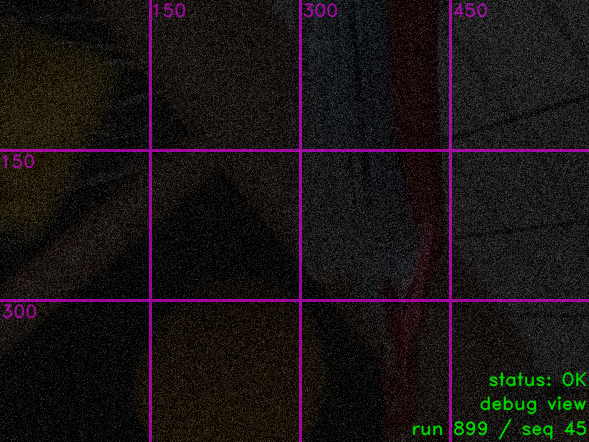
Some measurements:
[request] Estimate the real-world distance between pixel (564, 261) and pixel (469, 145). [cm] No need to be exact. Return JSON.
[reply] {"value_cm": 13}
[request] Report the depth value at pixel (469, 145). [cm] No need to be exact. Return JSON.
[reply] {"value_cm": 69}
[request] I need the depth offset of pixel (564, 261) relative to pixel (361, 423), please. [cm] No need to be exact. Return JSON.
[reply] {"value_cm": -15}
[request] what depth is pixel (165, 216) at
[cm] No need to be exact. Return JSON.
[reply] {"value_cm": 79}
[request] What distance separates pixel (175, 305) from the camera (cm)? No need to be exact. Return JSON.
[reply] {"value_cm": 79}
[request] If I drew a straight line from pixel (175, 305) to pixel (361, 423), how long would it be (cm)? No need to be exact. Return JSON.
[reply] {"value_cm": 22}
